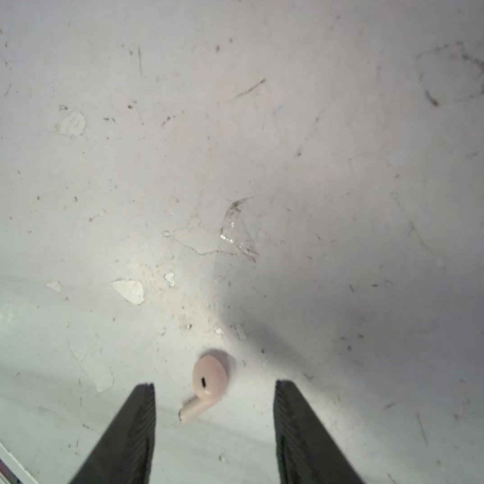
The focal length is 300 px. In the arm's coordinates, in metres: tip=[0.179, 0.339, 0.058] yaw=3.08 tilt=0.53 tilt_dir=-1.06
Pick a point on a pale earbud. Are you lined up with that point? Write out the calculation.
Pale earbud: at (208, 371)
Spot straight below the gripper: (241, 347)
Error right in the image ≈ -0.013 m
Error up in the image ≈ -0.010 m
Image right, in the arm's axes = (cos(yaw), sin(yaw)) = (cos(3.08), sin(3.08)) = (-0.998, 0.062)
Image up, in the arm's axes = (-sin(yaw), cos(yaw)) = (-0.062, -0.998)
Move = error right * image right + error up * image up = -0.013 * (-0.998, 0.062) + (-0.010) * (-0.062, -0.998) = (0.014, 0.009) m
Target = tip + move = (0.179, 0.339) + (0.014, 0.009) = (0.193, 0.348) m
Distance to move = sqrt(0.014^2 + 0.009^2) = 0.017 m
Lined up (within 0.02 m)? 0.017 < 0.02, so yes
